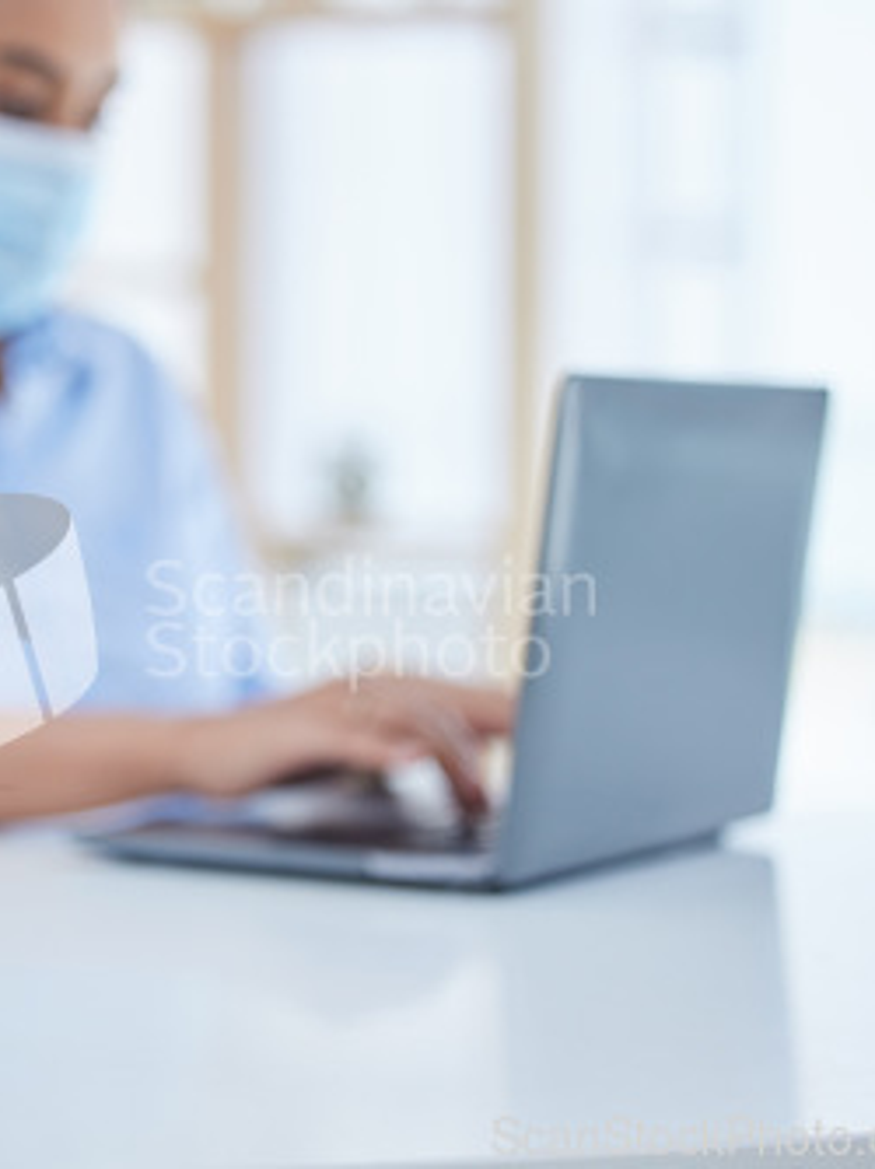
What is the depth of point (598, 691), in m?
1.451
